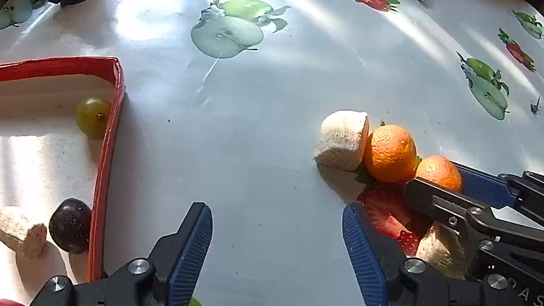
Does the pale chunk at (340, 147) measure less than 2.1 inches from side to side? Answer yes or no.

Yes

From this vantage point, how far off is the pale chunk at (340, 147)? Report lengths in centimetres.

The depth is 16.0 centimetres.

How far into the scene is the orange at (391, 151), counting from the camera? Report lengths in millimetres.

160 millimetres.

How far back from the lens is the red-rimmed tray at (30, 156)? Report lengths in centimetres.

Somewhere near 14.4 centimetres.

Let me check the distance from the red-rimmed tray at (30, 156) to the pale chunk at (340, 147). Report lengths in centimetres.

They're about 19.6 centimetres apart.

